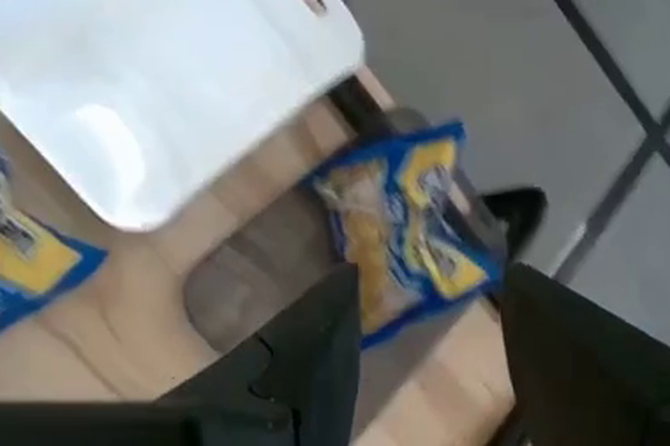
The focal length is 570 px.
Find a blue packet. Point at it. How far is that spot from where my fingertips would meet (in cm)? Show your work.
Where the fingertips would meet: at (434, 289), depth ~ 10.9 cm
Blue packet: at (399, 226), depth ~ 37.7 cm
Ahead = object depth - fingertip depth = 37.7 - 10.9 = 26.8 cm
Right of the fingertips ~ 0.3 cm
Down from the fingertips ~ 0.4 cm
Distance = sqrt(ahead**2 + right**2 + down**2) = sqrt(26.8**2 + 0.3**2 + 0.4**2) = 26.8 cm
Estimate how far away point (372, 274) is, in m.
0.388
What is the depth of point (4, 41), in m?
0.284
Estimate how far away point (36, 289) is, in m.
0.290
